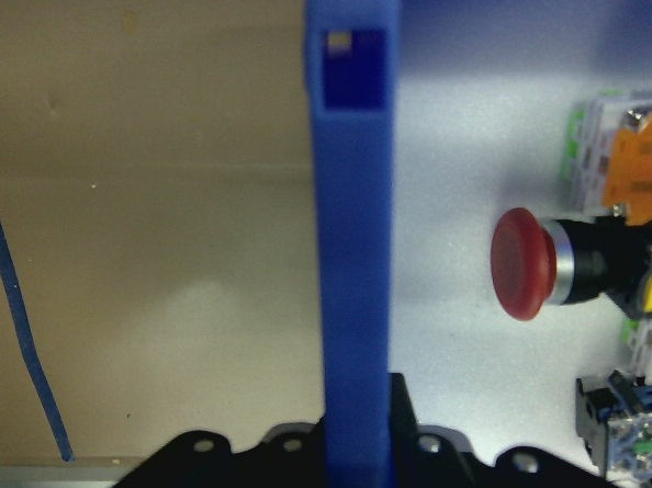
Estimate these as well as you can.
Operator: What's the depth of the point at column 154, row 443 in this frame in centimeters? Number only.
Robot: 36.1
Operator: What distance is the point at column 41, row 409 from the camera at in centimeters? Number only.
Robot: 34.6
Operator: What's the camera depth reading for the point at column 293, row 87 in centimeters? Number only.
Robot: 24.9
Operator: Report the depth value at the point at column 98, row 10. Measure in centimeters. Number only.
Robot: 23.2
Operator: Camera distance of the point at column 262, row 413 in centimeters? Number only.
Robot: 35.0
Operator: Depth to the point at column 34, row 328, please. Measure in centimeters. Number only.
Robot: 31.5
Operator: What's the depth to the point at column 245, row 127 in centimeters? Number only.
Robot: 25.9
